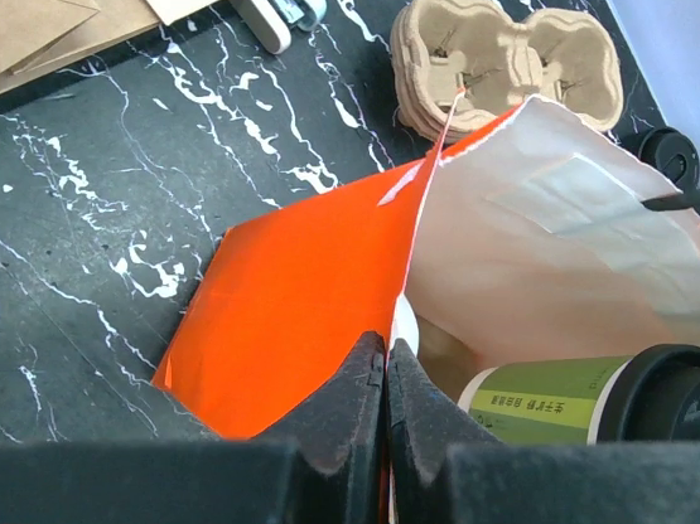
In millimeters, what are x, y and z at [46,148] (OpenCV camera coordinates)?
(-179, -67, 336)

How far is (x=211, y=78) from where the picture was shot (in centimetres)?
38.0

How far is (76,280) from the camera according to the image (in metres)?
0.34

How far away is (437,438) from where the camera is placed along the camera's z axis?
0.08 metres

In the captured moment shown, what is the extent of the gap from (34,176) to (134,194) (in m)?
0.05

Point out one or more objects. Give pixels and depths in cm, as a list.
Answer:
- green cup (542,396): 22.6 cm

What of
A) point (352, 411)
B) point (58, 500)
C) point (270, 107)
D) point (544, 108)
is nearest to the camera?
point (58, 500)

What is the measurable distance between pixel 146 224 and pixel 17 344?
0.10 m

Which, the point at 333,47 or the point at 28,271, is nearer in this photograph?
the point at 28,271

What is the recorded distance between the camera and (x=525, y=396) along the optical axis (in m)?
0.23

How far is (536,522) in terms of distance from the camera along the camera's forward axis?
2.9cm

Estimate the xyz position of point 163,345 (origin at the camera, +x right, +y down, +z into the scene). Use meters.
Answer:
(-0.119, 0.054, 0.358)

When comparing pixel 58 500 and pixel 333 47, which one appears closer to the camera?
pixel 58 500

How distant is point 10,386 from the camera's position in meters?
0.32

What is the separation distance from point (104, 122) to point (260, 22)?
12.2cm

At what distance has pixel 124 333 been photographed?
34.7 cm

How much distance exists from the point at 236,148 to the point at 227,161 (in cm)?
1.2

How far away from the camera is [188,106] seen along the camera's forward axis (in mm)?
372
